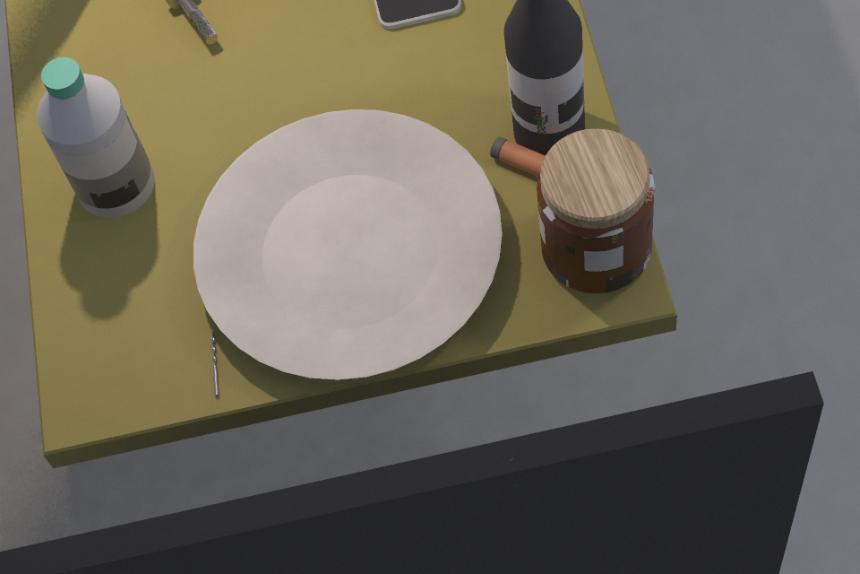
Does the gap between the lens and the jar at pixel [596, 211] exceed 3 m? (Y/N)
N
What depth does the camera see the plate at pixel [347, 244] at?
around 1.34 m
What is the distance between the camera and the bolt at pixel [195, 18]?
around 1.45 m
How far is the bolt at pixel [195, 18] to the plate at pixel [347, 244]?
around 0.27 m
farther from camera: the point at [634, 133] or the point at [314, 367]?
the point at [634, 133]
How distant is the jar at pixel [596, 211] from the point at [634, 133]?
around 0.93 m
Find the distance between the point at [322, 157] and the point at [289, 195].
around 0.04 m
